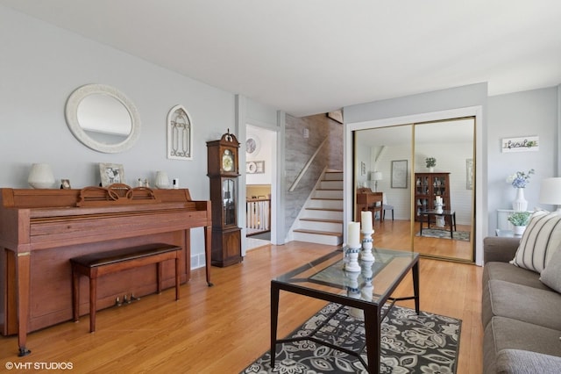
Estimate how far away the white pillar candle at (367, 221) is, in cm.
213.7
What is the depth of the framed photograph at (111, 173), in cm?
281.6
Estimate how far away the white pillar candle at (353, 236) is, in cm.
191.4
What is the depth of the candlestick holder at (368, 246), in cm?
222.1
